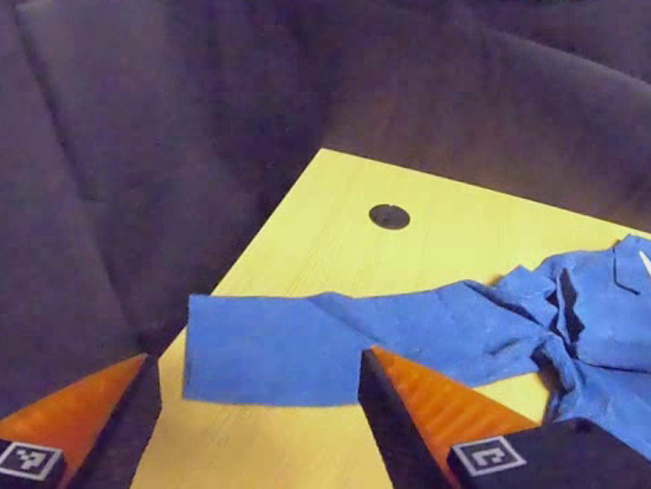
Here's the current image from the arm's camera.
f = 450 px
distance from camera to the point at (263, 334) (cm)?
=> 42.5 cm
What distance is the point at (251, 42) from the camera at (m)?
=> 0.568 m
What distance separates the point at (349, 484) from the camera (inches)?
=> 12.2 in
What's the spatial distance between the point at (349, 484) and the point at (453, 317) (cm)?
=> 22.7 cm
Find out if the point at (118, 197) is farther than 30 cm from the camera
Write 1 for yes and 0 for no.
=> 1
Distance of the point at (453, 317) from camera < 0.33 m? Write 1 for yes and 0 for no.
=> 0
